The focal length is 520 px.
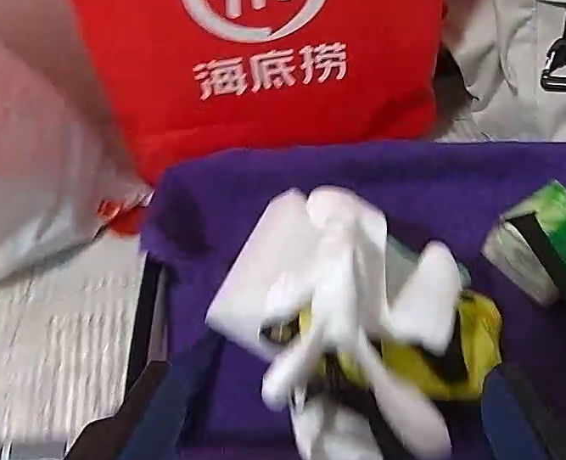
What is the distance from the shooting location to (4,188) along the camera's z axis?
290 mm

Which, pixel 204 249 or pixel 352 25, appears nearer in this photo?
pixel 352 25

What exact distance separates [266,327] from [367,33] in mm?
188

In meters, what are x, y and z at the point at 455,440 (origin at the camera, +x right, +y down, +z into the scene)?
(0.076, 0.096, 0.213)

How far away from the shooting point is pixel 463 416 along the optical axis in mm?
227

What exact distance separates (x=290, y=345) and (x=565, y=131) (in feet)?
0.840

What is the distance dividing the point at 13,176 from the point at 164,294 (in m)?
0.122

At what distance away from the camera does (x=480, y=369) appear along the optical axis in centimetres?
23.5

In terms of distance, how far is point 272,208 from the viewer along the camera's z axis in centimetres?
29.0

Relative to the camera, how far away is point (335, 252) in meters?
0.220

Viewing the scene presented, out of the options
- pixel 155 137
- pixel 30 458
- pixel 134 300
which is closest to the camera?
pixel 30 458

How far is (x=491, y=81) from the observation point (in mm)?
360

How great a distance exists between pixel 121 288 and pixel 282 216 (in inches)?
5.08

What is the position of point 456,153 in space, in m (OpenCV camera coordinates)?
(0.117, -0.053, 0.338)

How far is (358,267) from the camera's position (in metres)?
0.215

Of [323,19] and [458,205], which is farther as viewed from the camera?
[458,205]

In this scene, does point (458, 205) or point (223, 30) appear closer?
point (223, 30)

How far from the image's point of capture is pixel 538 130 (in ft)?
1.118

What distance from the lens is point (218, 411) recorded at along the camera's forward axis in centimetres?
26.7

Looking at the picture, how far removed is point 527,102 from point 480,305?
0.535ft

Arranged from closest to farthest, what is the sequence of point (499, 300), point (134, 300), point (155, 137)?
point (499, 300) < point (134, 300) < point (155, 137)

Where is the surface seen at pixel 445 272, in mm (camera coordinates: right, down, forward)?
(74, 20, 229)

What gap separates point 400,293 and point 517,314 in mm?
108
